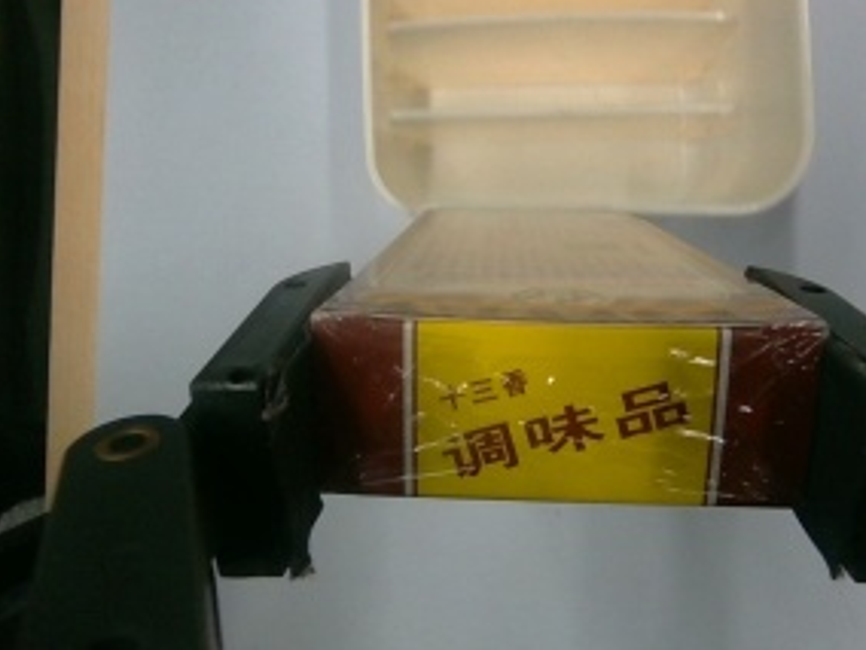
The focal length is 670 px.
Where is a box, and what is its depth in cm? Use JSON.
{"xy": [562, 364], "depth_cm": 7.1}
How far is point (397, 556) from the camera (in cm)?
30.0
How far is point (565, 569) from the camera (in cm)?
29.8
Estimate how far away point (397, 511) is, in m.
0.300
